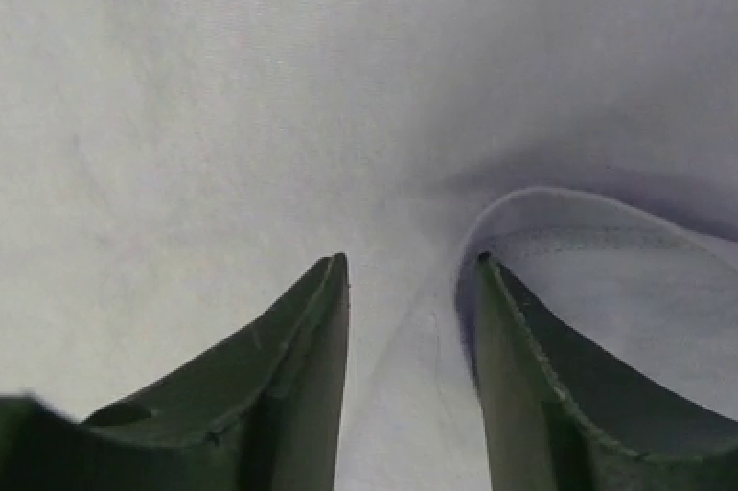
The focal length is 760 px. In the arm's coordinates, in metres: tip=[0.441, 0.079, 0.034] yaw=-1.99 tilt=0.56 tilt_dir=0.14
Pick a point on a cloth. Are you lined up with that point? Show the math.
Cloth: pixel (190, 4)
Going straight down, the gripper lands at: (439, 228)
Offset right in the image ≈ -0.056 m
Offset up in the image ≈ 0.046 m
Image right, in the arm's axes = (cos(yaw), sin(yaw)) = (cos(-1.99), sin(-1.99)) = (-0.407, -0.913)
Image up, in the arm's axes = (-sin(yaw), cos(yaw)) = (0.913, -0.407)
Move = offset right * image right + offset up * image up = -0.056 * (-0.407, -0.913) + 0.046 * (0.913, -0.407) = (0.065, 0.032) m
Target = tip + move = (0.441, 0.079) + (0.065, 0.032) = (0.506, 0.111) m
Distance to move = sqrt(0.065^2 + 0.032^2) = 0.072 m
Lined up (within 0.02 m)? 0.072 >= 0.02, so no
